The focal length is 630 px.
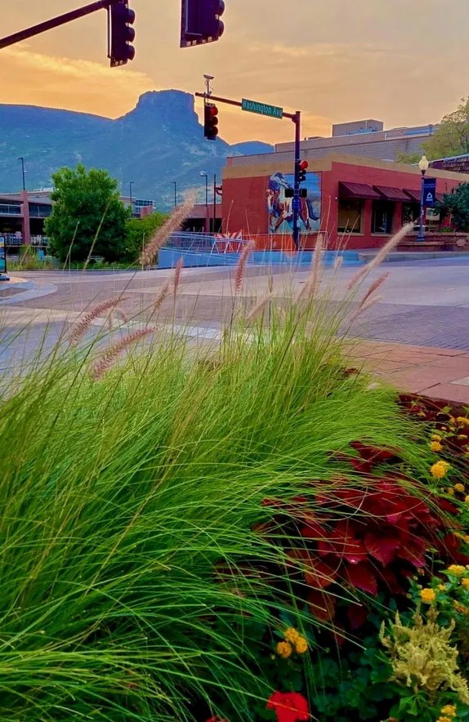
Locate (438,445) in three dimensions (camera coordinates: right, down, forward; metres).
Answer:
(0.81, 0.34, 2.52)

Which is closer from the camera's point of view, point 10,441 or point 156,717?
point 156,717

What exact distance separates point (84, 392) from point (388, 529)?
1233 mm

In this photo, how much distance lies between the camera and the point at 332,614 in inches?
68.3

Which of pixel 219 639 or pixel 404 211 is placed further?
pixel 404 211

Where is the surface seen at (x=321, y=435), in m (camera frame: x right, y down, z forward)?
(0.33, 0.28, 2.40)

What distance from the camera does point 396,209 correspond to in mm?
42562

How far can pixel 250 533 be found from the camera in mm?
1654

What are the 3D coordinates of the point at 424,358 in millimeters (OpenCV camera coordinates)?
(1828, -28, 6109)

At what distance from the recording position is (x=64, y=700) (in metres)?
1.32

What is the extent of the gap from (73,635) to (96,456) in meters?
0.48

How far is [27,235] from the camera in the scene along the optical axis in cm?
7050

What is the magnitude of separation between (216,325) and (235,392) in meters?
6.28

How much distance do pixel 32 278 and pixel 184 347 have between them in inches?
764

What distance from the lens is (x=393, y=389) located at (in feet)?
10.7

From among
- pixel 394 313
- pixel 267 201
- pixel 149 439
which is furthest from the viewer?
pixel 267 201

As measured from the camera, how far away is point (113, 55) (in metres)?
13.5

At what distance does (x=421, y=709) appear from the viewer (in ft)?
5.08

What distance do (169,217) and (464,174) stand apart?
5214 cm

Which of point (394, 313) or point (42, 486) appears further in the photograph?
point (394, 313)

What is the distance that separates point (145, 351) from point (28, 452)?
1.36 meters

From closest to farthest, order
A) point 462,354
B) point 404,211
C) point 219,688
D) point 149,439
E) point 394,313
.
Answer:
1. point 219,688
2. point 149,439
3. point 462,354
4. point 394,313
5. point 404,211

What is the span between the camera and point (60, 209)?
130 ft
